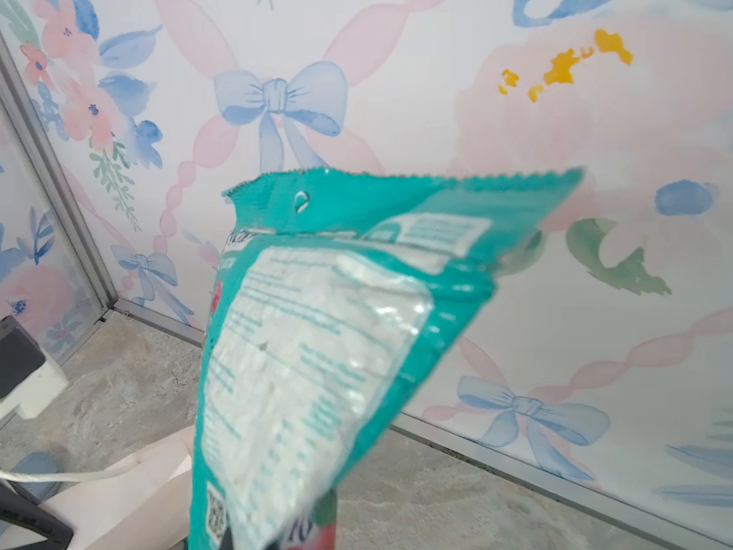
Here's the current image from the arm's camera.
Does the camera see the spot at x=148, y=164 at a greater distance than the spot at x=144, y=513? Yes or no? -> yes
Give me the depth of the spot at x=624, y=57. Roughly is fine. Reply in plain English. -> It's about 341 mm away.
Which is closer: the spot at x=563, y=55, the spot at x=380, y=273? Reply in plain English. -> The spot at x=380, y=273, by the look of it.
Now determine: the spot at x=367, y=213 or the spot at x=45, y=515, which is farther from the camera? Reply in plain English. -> The spot at x=45, y=515 is further.
